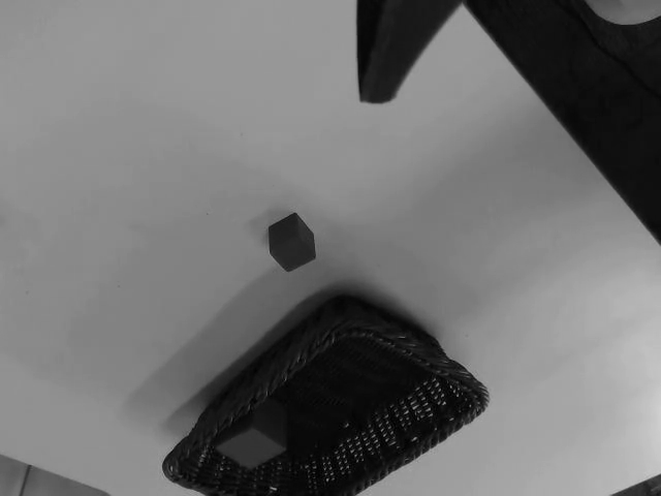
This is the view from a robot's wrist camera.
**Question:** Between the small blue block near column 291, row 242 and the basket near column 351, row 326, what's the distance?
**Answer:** I get 8.4 centimetres.

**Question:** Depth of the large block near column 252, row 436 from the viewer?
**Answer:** Roughly 59.0 centimetres from the viewpoint.

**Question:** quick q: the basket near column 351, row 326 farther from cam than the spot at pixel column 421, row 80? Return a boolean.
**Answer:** true

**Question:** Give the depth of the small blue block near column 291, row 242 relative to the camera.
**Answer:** Its depth is about 48.4 centimetres.

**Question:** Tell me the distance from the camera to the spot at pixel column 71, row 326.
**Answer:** About 57.1 centimetres from the camera.

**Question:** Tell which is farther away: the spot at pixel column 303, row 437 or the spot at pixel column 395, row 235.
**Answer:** That would be the spot at pixel column 303, row 437.

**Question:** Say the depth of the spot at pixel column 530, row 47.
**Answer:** Around 123.0 centimetres.

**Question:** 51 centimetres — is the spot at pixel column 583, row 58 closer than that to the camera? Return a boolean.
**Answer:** false

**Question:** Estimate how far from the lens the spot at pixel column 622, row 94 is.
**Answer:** 131.4 centimetres.

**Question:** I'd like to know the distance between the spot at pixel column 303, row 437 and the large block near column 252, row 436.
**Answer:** Just about 12.0 centimetres.

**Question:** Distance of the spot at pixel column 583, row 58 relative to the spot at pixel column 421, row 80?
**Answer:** approx 96.1 centimetres

